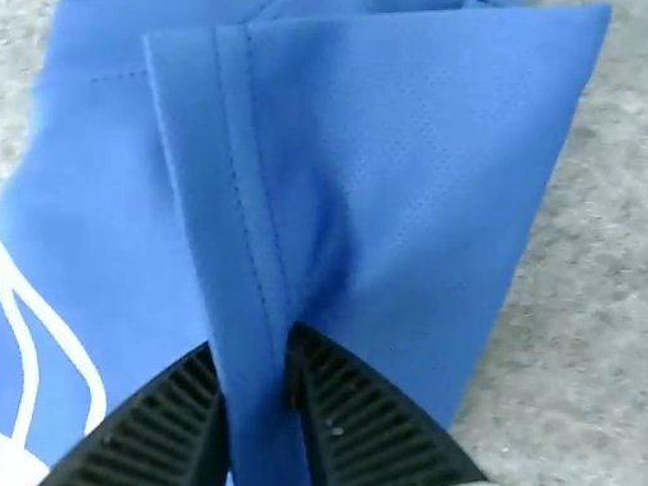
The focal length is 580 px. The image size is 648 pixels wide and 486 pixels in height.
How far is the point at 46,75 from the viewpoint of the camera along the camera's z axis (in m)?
0.170

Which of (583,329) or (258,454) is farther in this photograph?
(583,329)

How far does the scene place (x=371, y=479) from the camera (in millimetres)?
84

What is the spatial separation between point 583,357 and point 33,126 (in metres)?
0.170

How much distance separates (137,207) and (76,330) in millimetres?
43

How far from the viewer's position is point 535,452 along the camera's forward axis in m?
0.160

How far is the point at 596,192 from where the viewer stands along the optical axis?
0.503ft

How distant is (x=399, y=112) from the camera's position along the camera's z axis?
13.2cm

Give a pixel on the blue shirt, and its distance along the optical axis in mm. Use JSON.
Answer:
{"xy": [384, 174], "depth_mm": 135}

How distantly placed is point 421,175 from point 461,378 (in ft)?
0.172

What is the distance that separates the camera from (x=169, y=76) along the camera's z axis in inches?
4.15

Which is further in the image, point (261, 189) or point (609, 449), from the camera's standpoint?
point (609, 449)

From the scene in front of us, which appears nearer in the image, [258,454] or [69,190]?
[258,454]

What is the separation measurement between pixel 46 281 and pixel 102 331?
2.3 cm

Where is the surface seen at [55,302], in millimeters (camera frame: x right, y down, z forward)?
(-80, 18, 169)

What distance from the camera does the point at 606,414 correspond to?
0.512 ft

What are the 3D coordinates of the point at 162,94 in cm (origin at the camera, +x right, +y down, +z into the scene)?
(-3.0, -2.7, 10.5)

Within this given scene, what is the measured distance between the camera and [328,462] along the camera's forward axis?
0.088 meters
